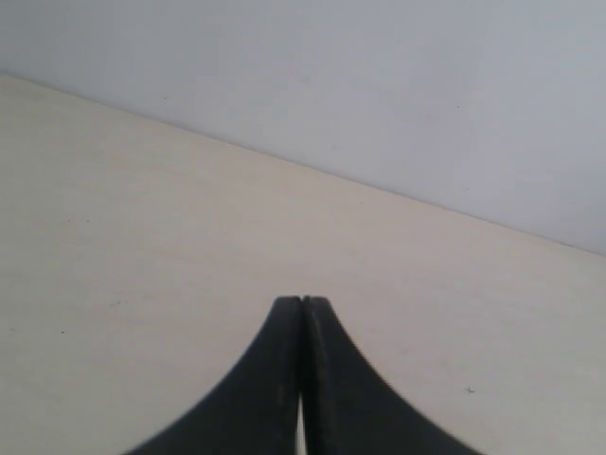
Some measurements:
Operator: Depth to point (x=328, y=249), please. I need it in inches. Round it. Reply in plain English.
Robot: Approximately 21 in.
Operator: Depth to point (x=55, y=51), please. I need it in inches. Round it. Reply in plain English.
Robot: Approximately 23 in.
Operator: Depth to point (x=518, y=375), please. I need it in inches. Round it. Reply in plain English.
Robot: Approximately 19 in.
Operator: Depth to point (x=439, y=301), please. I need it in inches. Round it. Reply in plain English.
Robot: Approximately 21 in.
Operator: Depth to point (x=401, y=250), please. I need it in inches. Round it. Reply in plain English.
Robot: Approximately 24 in.
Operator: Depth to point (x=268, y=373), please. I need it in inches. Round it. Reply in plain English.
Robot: Approximately 3 in.
